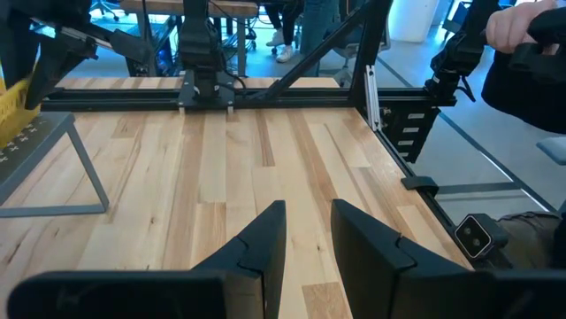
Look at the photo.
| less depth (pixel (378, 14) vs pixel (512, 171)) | pixel (378, 14) |
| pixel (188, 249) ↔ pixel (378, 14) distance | 568 mm |
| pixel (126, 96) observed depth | 661 mm |
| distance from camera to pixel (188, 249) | 370 mm |
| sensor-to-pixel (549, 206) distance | 1733 mm |
